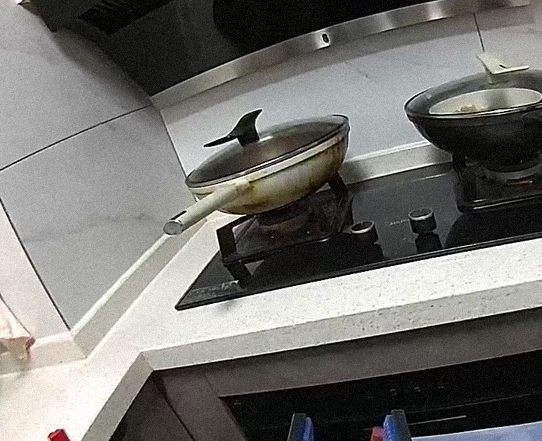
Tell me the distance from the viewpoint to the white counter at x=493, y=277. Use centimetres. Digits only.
51.5
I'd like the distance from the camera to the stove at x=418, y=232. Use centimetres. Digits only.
66.5
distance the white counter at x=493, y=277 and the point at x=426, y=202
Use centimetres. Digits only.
30.0
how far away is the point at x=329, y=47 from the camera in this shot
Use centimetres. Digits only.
100.9
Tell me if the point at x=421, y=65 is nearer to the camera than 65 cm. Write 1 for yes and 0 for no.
0
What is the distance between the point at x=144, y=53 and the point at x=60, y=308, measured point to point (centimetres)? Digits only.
58.1
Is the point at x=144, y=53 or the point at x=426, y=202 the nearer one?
point at x=426, y=202
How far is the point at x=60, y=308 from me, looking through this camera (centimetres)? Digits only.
73.4
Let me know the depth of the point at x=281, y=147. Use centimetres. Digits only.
77.4
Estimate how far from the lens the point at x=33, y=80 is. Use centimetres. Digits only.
78.1
